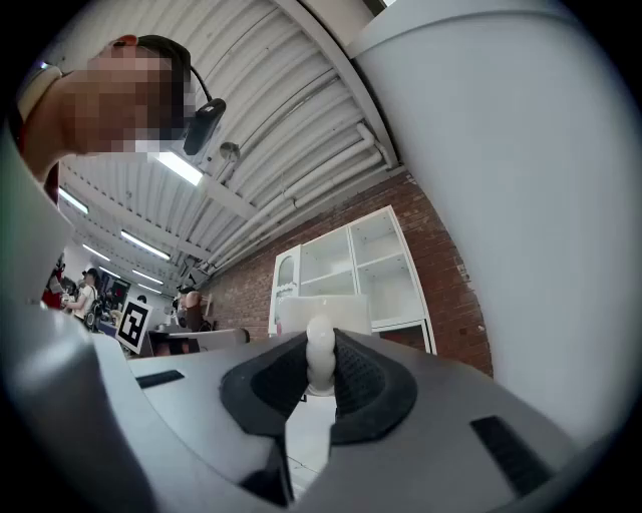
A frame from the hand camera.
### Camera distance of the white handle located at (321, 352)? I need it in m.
0.097 metres

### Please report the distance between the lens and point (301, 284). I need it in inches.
40.8 inches

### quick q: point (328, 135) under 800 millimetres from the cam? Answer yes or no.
no

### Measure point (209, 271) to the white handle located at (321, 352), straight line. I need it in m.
3.958 metres

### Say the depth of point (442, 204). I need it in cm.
79.2 centimetres

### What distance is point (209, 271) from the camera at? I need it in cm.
304.3 centimetres

